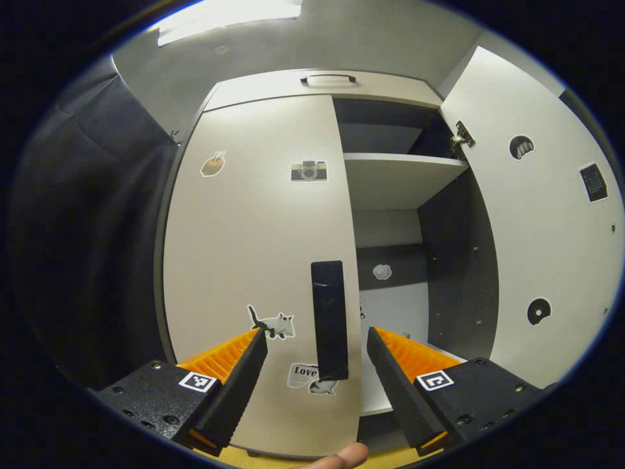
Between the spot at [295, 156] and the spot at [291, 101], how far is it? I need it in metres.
0.141 m.

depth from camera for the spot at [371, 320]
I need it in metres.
0.484 m.

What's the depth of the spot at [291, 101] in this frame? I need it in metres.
0.271 m.

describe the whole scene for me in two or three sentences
a fisheye view shows a pale cabinet with one door closed and the right-hand door swung open, revealing shelves and dark inner panels. stickers such as a camera and a cat decorate the doors, and a dark cloth or curtain hangs on the left. two black gripper jaws with orange ridged parts reach in from the bottom, and a bit of a person's finger shows at the lower edge.

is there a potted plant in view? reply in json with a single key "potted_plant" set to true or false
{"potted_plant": false}

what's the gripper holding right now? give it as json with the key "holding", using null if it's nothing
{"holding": null}

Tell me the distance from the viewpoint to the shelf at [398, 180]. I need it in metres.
0.332 m.

